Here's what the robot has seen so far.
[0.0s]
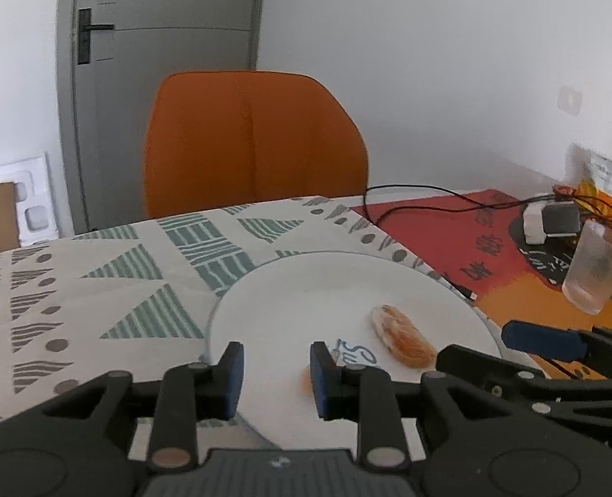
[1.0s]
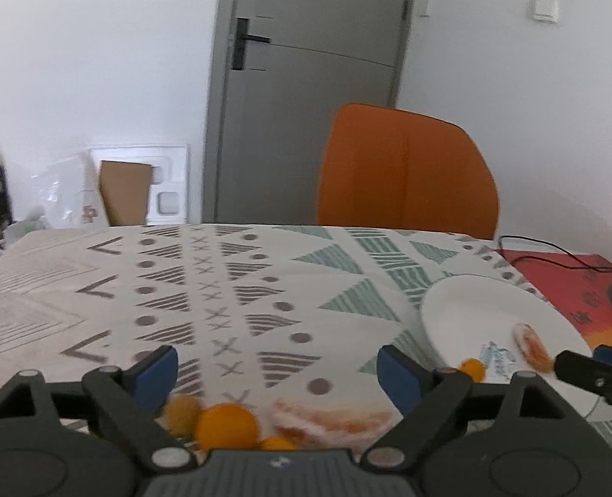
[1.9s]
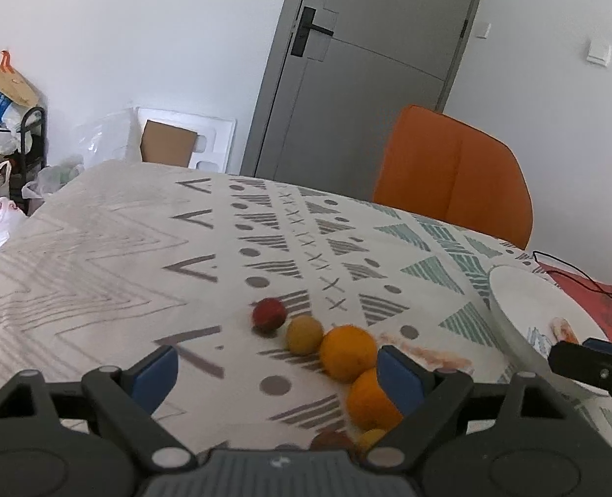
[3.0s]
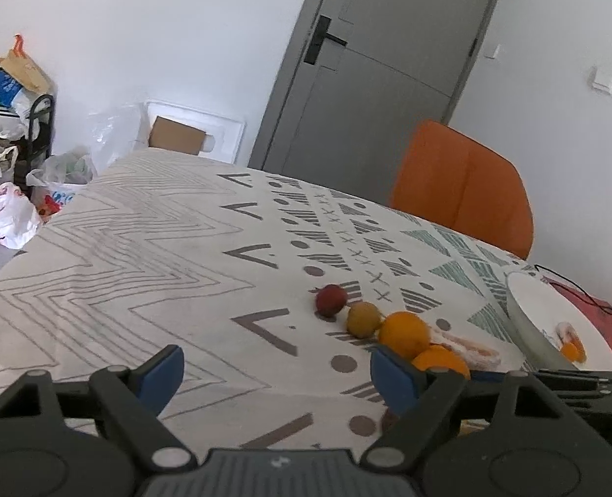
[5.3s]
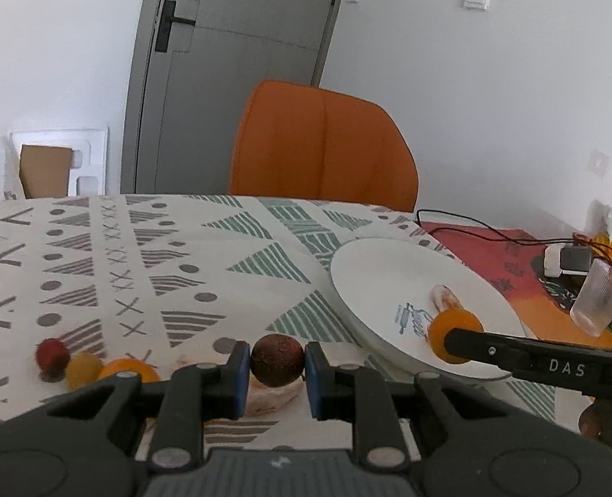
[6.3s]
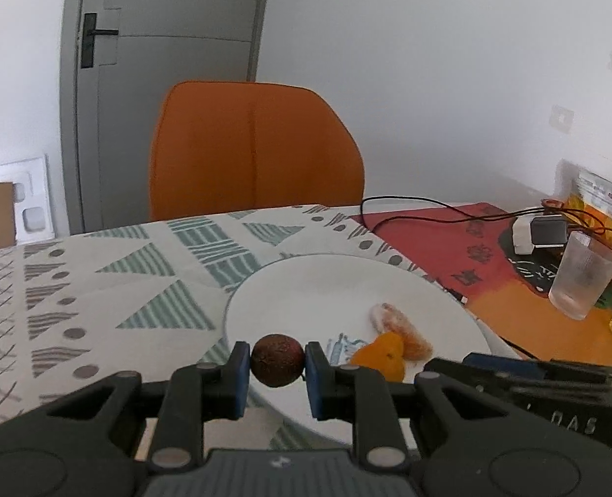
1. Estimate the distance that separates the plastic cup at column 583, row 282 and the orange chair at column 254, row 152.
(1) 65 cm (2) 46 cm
1
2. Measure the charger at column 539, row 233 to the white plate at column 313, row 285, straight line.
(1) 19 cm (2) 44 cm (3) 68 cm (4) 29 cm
2
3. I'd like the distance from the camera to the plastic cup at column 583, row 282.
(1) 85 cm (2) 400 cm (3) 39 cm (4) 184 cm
3
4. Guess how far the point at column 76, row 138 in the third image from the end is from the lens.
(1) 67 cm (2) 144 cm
2
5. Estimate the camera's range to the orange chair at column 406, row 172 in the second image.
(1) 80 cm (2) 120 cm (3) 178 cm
1
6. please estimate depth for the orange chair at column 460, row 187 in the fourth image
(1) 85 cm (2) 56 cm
1
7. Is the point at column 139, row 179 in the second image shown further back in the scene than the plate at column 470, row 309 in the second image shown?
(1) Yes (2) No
1
